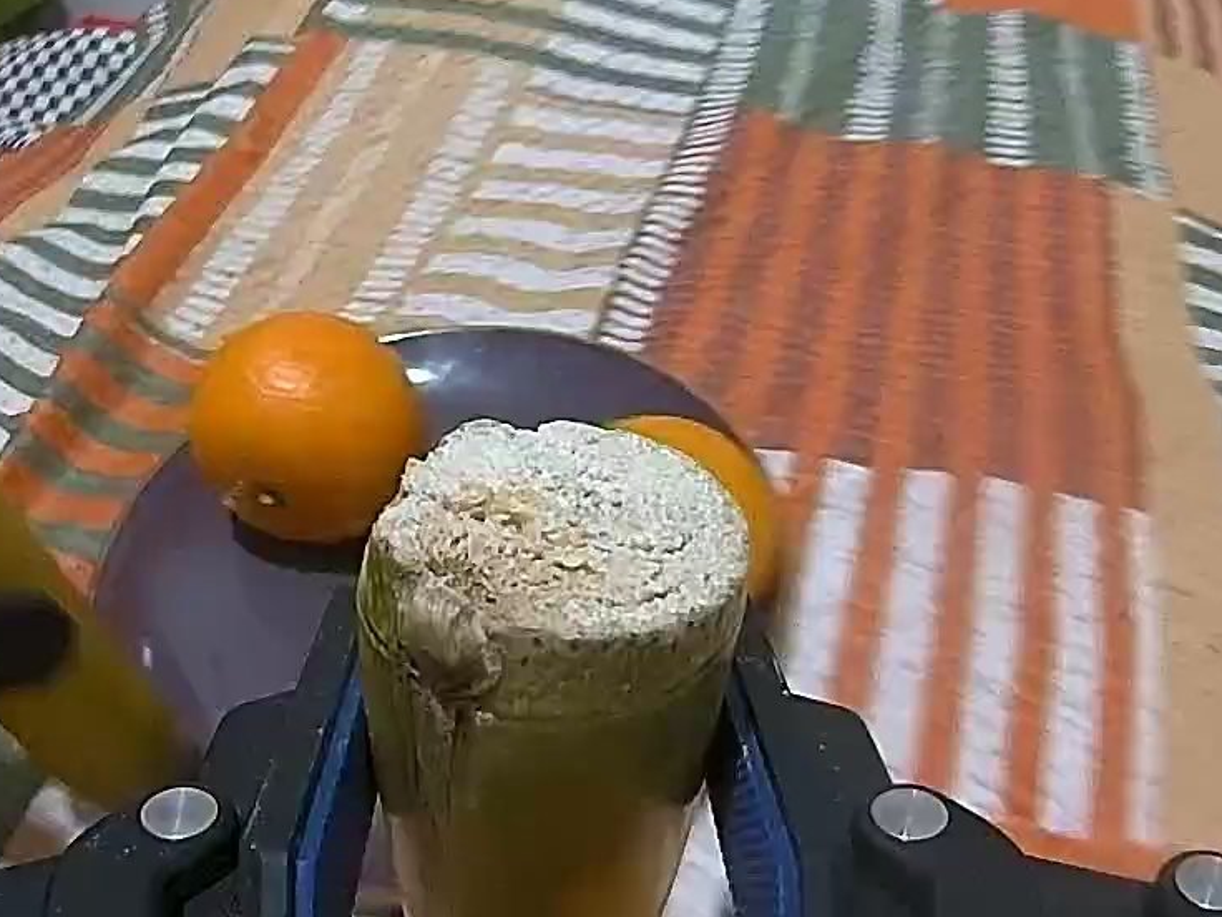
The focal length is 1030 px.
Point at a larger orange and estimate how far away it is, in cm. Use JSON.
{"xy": [307, 421], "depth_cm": 26.1}
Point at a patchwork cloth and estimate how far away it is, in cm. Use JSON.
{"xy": [953, 173], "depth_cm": 40.0}
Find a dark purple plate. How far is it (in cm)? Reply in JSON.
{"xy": [215, 608], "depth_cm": 28.1}
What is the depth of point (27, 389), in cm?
37.6
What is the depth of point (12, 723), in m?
0.171
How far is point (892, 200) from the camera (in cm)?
39.0
